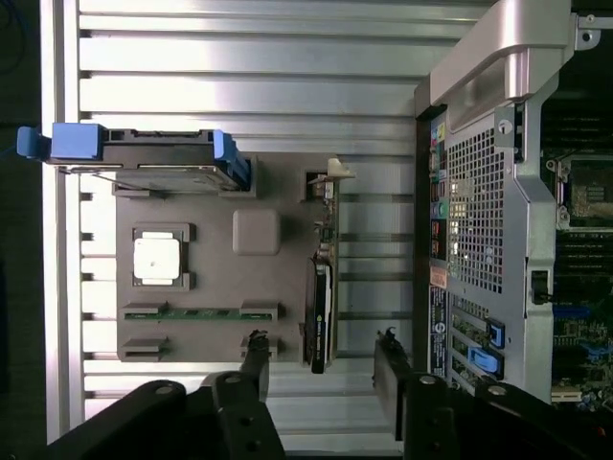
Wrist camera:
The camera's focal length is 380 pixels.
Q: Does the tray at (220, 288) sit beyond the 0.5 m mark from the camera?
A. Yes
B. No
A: B. No
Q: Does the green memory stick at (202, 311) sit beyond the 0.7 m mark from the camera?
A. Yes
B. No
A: B. No
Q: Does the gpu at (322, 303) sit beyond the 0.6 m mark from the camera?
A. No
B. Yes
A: A. No
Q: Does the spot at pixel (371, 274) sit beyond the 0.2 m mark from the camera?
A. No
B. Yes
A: B. Yes
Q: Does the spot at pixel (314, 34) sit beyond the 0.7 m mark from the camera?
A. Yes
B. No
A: B. No
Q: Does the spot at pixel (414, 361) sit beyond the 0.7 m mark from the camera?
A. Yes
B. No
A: B. No
